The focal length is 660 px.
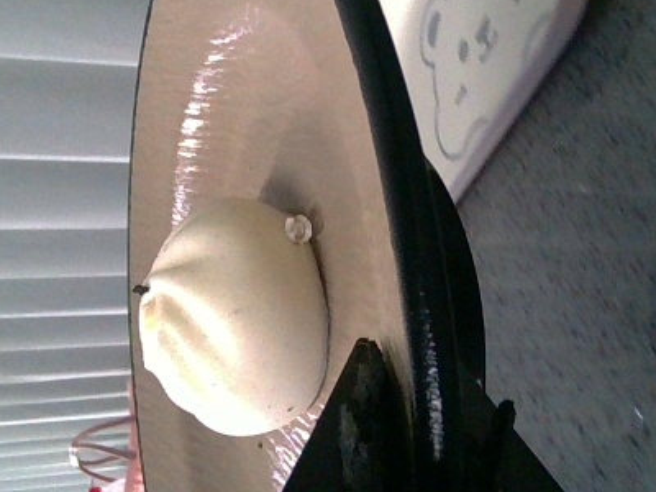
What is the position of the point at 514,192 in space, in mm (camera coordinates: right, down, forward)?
(69, -20, 242)

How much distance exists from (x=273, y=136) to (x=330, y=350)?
0.199 feet

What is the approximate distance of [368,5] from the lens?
7.8cm

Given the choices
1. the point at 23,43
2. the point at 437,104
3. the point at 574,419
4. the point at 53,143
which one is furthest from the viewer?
the point at 53,143

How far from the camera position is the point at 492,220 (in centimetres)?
25.6

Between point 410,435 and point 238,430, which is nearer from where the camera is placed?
point 410,435

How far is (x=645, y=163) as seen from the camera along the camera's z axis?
17.6 cm

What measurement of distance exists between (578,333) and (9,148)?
0.661 metres

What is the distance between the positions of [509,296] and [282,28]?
0.139m

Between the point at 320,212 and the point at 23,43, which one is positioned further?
the point at 23,43

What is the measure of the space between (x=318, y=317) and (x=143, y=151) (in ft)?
0.437

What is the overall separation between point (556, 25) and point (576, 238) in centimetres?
6.7

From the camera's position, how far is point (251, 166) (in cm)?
19.7

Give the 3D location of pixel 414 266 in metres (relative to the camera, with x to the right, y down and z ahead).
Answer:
(0.009, 0.002, 0.071)

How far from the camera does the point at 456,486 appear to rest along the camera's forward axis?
7.1cm

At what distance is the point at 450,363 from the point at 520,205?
176 millimetres

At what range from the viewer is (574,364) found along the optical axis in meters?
0.206

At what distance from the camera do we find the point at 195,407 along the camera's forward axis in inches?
6.32

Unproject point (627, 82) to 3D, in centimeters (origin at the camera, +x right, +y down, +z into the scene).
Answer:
(8.5, -4.6, 18.3)

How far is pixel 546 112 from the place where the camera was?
0.724 feet

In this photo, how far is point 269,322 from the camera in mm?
151

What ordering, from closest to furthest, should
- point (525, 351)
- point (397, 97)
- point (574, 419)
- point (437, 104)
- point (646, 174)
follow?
1. point (397, 97)
2. point (646, 174)
3. point (574, 419)
4. point (525, 351)
5. point (437, 104)

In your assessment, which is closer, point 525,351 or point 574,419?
point 574,419
